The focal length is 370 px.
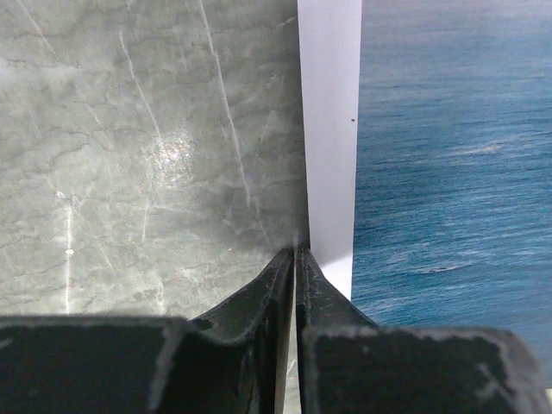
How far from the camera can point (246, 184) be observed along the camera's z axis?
5.14 inches

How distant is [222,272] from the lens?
15.4cm

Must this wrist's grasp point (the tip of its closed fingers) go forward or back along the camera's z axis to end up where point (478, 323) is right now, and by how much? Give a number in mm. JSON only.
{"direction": "forward", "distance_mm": 35}

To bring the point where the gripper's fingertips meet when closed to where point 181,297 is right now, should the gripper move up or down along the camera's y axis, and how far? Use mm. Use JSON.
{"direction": "down", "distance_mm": 20}

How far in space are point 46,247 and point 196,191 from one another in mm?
59

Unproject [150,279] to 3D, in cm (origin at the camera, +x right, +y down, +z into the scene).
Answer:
(-5.0, 2.9, 15.3)

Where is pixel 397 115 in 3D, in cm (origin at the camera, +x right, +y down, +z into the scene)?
(3.9, -2.9, 11.6)

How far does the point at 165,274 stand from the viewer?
0.15 metres

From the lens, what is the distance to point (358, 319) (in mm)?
77

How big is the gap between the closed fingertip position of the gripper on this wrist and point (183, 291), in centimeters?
5.0

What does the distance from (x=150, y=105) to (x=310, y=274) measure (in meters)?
0.07

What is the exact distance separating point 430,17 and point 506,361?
10.0 cm

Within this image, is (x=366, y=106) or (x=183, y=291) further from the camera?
(x=183, y=291)

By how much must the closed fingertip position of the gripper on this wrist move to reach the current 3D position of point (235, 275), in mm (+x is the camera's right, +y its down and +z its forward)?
(-24, 10, 7)

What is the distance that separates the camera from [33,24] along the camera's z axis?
0.10 meters

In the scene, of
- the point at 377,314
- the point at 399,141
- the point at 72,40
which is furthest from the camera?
the point at 377,314

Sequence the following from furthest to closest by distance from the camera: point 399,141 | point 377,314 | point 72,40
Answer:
point 377,314, point 399,141, point 72,40

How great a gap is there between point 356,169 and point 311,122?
0.078 feet

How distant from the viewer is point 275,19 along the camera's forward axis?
10.1 centimetres

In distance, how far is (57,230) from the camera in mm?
136

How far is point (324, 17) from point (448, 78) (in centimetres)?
4.3

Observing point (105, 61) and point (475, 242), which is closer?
point (105, 61)

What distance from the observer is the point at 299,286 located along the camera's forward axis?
10.1cm

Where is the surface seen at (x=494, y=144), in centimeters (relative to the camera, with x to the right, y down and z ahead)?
(7.7, -2.2, 12.5)

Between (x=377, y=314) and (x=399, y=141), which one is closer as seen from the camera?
(x=399, y=141)

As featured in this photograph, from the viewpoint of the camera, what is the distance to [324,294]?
9.3 centimetres

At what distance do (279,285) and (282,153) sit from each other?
4.5 centimetres
